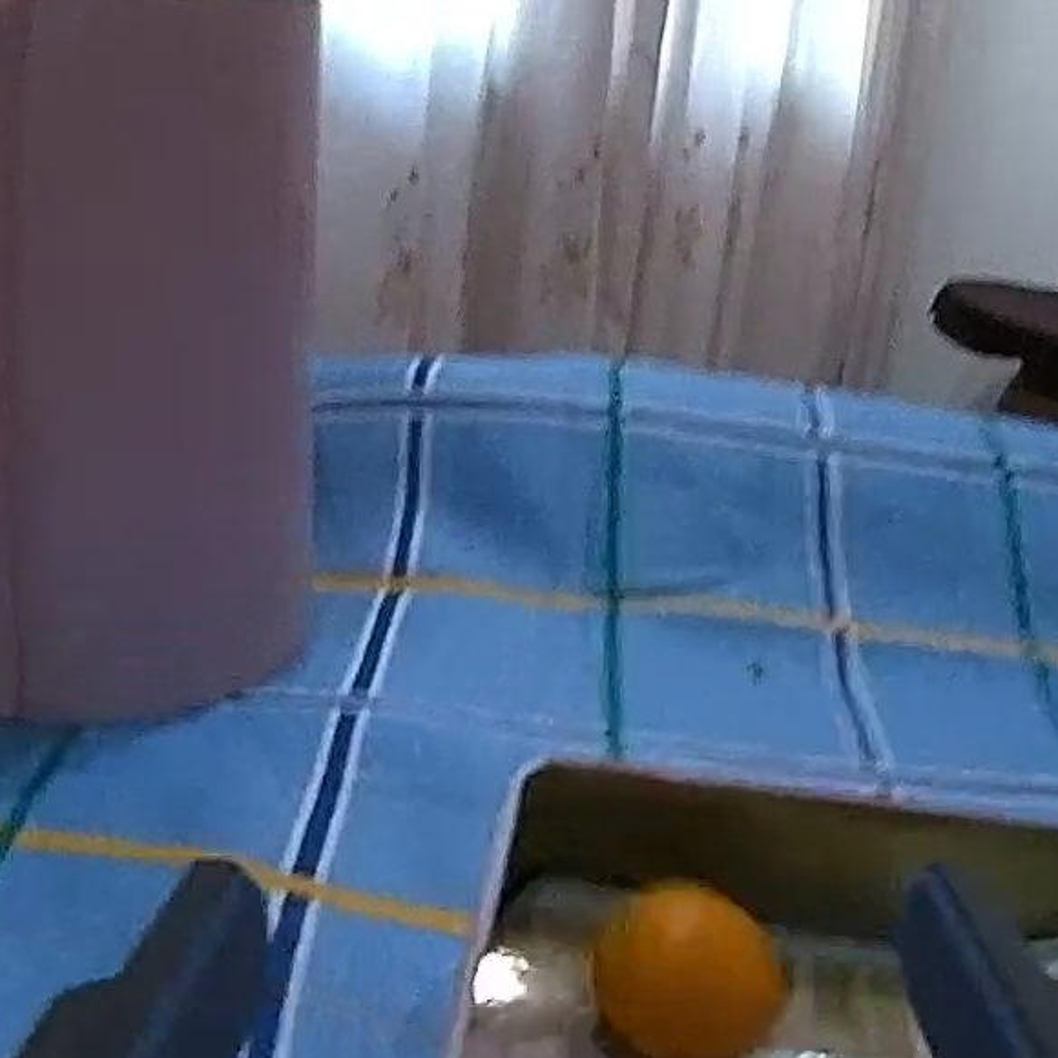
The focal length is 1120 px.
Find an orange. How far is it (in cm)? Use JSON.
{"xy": [686, 973], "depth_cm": 20.4}
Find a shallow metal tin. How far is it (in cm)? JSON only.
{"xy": [850, 823], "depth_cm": 23.8}
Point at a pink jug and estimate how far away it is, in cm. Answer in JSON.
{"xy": [57, 331], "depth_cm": 25.4}
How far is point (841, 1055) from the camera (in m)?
0.224
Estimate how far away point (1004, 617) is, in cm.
39.8
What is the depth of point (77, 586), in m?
0.283
